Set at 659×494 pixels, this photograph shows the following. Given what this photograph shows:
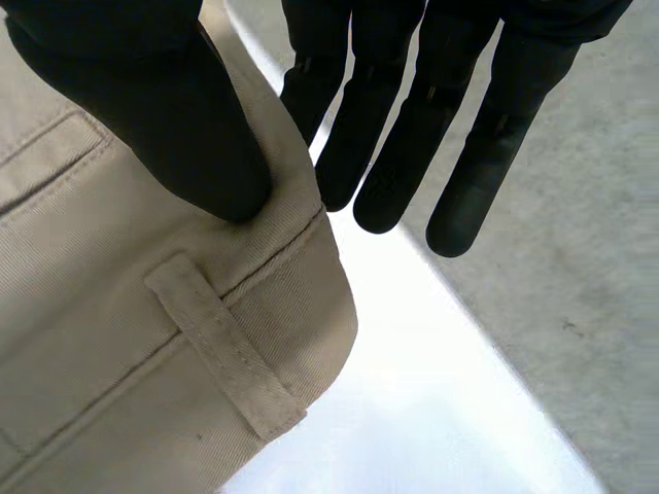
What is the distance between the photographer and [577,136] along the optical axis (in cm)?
52.0

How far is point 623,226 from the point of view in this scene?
510 mm

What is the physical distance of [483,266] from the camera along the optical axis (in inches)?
24.14

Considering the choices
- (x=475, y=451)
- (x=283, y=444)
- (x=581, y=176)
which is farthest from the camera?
(x=581, y=176)

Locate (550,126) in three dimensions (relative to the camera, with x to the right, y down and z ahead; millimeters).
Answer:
(298, -156, 535)

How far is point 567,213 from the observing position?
0.540 meters

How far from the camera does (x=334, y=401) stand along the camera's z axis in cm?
34.1

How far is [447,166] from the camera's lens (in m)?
0.617

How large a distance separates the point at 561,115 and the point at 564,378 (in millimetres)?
366

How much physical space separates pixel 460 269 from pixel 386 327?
23.0 centimetres

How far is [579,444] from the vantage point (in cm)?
58.1

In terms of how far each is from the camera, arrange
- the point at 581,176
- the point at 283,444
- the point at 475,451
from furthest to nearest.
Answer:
the point at 581,176, the point at 475,451, the point at 283,444

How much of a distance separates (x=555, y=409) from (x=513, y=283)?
7.67 inches

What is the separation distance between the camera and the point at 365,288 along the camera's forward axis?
480 millimetres

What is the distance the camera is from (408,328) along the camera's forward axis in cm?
49.0

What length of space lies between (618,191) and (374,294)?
336mm

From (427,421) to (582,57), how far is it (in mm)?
477

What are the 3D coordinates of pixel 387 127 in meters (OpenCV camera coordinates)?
(0.101, -0.191, 0.662)

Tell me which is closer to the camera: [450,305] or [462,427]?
[462,427]

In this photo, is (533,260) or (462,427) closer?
(462,427)

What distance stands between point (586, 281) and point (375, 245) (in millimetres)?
288

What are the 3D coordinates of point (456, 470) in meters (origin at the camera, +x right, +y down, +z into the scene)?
(0.126, 0.218, 0.387)
